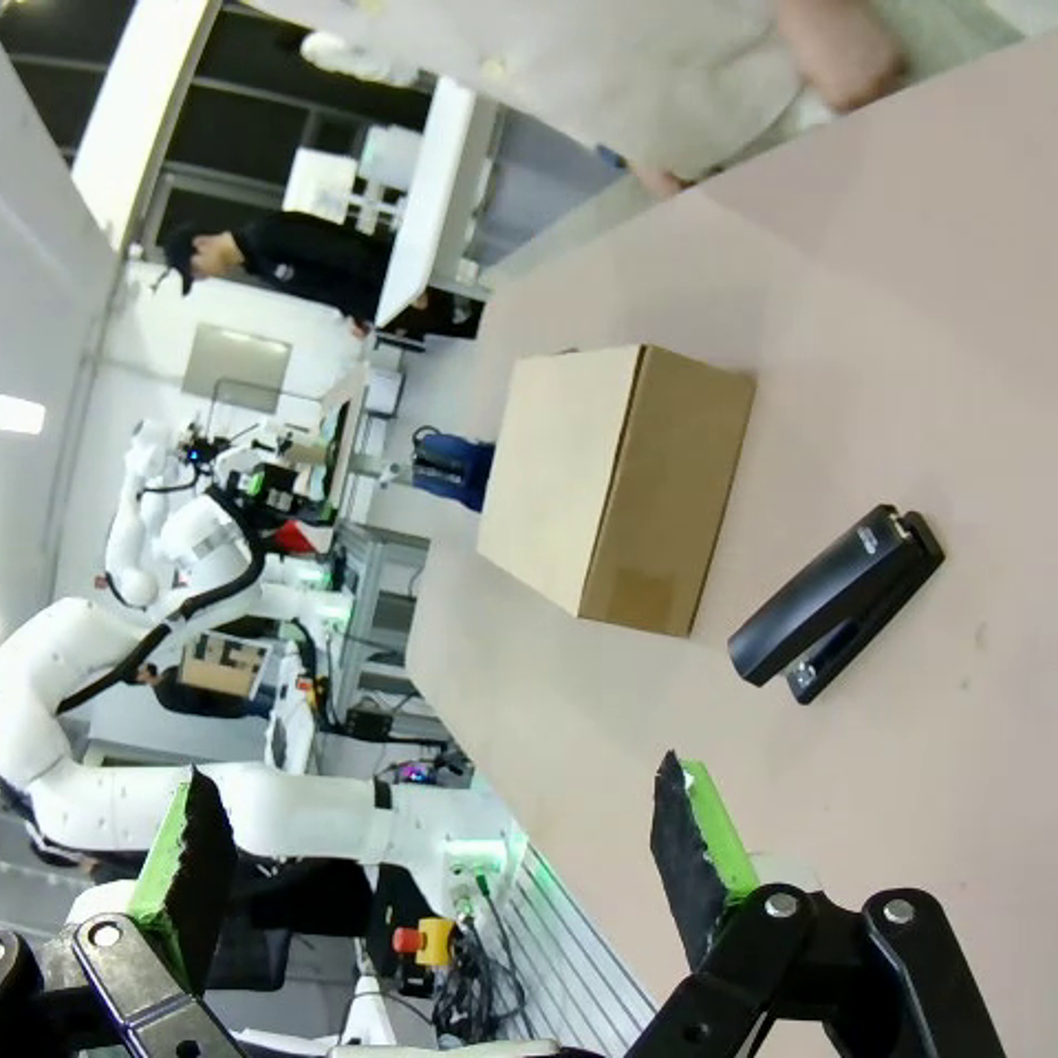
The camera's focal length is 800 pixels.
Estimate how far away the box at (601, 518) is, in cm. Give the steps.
Physical size ~ 18.0 cm
Edge pixels: (578, 615), (642, 347)
Size in the image = sqrt((642 - 578)**2 + (615 - 347)**2) = 276 px
Depth = focal length * physical size / size in the image = 800 * 18.0 / 276 = 52.2 cm
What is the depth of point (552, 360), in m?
0.66
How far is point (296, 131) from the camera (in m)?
6.26
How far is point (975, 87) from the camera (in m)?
0.31
